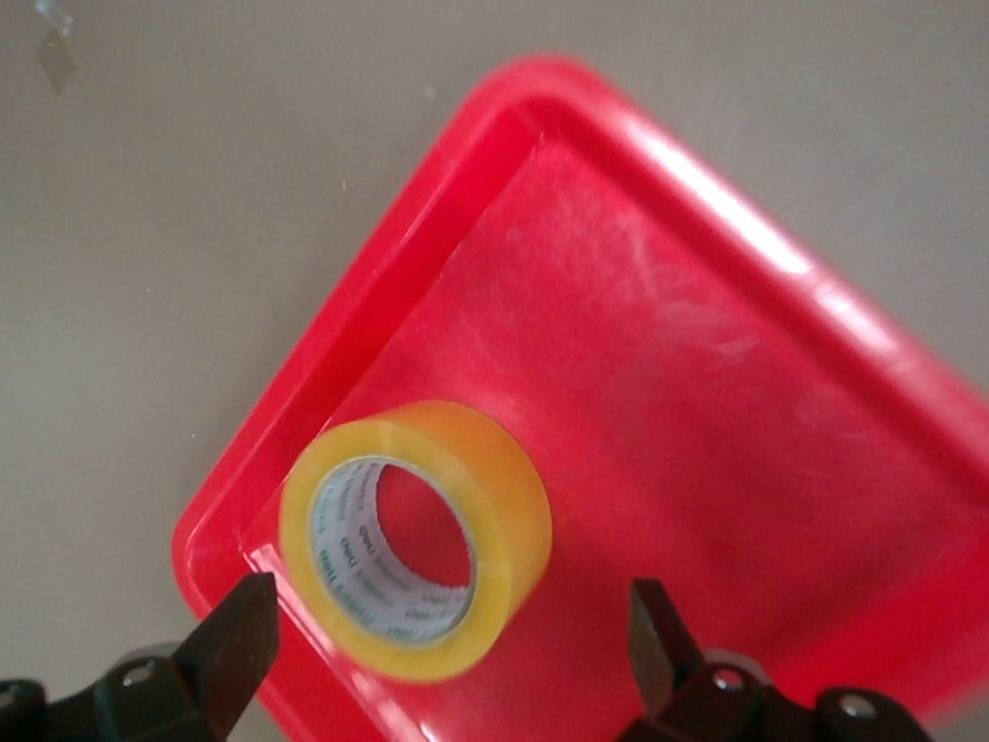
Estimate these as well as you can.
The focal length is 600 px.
The fingertips would draw even with the tape located at (410, 626) after a forward move of 3.7 inches.
Your fingertips get to the red tray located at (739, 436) if you move the hand 4.1 inches to the right, 1.1 inches up and 2.7 inches forward.
You point straight at the tape located at (410, 626) after moving 1.1 inches to the left and 2.5 inches down.
